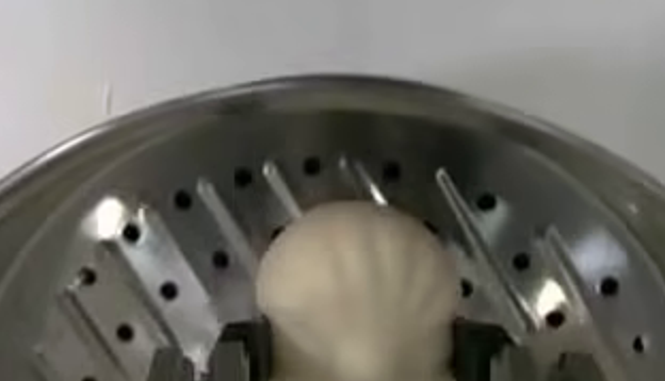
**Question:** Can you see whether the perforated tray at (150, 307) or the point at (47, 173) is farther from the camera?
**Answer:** Depth comparison of the perforated tray at (150, 307) and the point at (47, 173): the farther is the perforated tray at (150, 307).

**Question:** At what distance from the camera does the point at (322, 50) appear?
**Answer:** Seen from the camera, the point at (322, 50) lies at a depth of 38 cm.

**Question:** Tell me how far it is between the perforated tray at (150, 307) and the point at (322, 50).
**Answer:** The straight-line distance between the perforated tray at (150, 307) and the point at (322, 50) is 19 cm.

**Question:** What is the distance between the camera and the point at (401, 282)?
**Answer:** The distance from the camera to the point at (401, 282) is 23 cm.

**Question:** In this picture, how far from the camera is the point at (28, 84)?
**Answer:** The depth of the point at (28, 84) is 39 cm.

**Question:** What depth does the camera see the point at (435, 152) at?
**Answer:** The point at (435, 152) appears at a camera distance of 24 cm.

